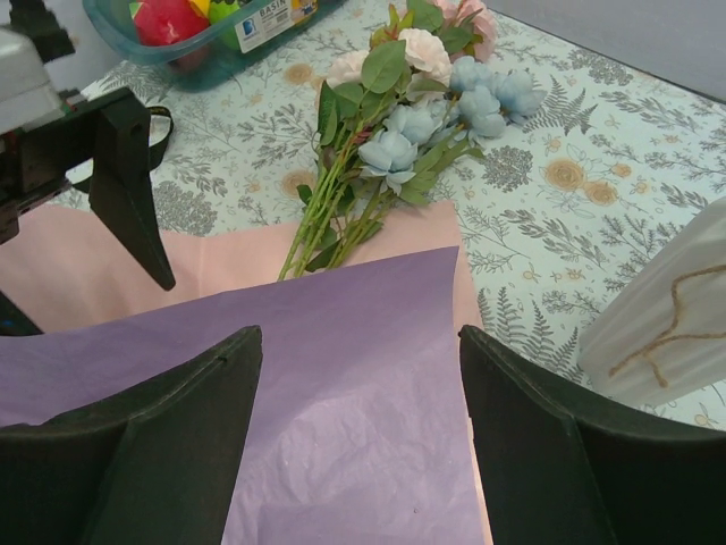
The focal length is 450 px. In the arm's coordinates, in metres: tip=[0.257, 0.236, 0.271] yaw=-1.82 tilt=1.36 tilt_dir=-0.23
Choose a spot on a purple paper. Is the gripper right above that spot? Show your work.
Purple paper: at (356, 459)
Going straight down, the gripper lands at: (400, 442)
Error right in the picture ≈ -0.037 m
Error up in the picture ≈ -0.013 m
Picture right, in the arm's axes = (cos(yaw), sin(yaw)) = (cos(-1.82), sin(-1.82)) = (-0.247, -0.969)
Picture up, in the arm's axes = (-sin(yaw), cos(yaw)) = (0.969, -0.247)
Move = error right * picture right + error up * picture up = -0.037 * (-0.247, -0.969) + (-0.013) * (0.969, -0.247) = (-0.003, 0.039) m
Goal = tip + move = (0.257, 0.236) + (-0.003, 0.039) = (0.254, 0.275) m
Length of the move = sqrt((-0.003)^2 + 0.039^2) = 0.039 m
Lined up (within 0.02 m)? 0.039 >= 0.02, so no
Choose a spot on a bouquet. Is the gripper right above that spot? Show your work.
Bouquet: at (414, 102)
Going straight down, the gripper lands at: (400, 442)
Error right in the picture ≈ 0.030 m
Error up in the picture ≈ 0.319 m
Picture right, in the arm's axes = (cos(yaw), sin(yaw)) = (cos(-1.82), sin(-1.82)) = (-0.247, -0.969)
Picture up, in the arm's axes = (-sin(yaw), cos(yaw)) = (0.969, -0.247)
Move = error right * picture right + error up * picture up = 0.030 * (-0.247, -0.969) + 0.319 * (0.969, -0.247) = (0.302, -0.108) m
Goal = tip + move = (0.257, 0.236) + (0.302, -0.108) = (0.559, 0.128) m
Length of the move = sqrt(0.302^2 + (-0.108)^2) = 0.321 m
Lined up (within 0.02 m)? 0.321 >= 0.02, so no
